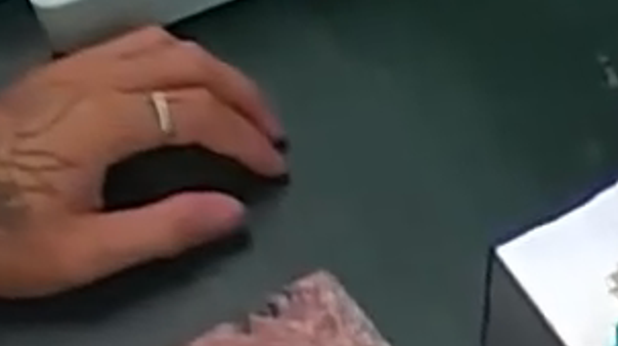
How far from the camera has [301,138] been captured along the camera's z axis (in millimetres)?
577

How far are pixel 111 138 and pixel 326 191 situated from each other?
11.2 cm

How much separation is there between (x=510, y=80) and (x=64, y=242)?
209 mm

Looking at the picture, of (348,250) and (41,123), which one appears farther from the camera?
(348,250)

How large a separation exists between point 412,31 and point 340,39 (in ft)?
0.11

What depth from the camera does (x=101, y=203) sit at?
0.50 meters

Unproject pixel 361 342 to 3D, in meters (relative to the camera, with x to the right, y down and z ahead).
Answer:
(0.018, 0.059, 0.457)

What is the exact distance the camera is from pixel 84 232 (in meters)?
0.49

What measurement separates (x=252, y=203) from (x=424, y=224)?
7.5cm

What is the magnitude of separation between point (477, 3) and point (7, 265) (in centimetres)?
24.1

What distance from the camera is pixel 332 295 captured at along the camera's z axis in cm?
46.8

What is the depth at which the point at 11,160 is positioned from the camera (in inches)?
19.22

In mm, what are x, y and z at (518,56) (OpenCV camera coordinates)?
(93, -52, 579)

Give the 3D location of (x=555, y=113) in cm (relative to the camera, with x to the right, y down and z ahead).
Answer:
(10.7, -2.6, 56.9)

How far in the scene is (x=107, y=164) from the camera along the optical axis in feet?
1.63

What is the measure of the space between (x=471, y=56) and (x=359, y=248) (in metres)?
0.10

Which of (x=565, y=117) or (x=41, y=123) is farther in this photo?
(x=565, y=117)

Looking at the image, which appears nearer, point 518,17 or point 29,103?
point 29,103

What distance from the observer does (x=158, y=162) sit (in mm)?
511

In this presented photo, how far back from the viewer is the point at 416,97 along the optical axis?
0.58 m

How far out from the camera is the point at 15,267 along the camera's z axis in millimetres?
495
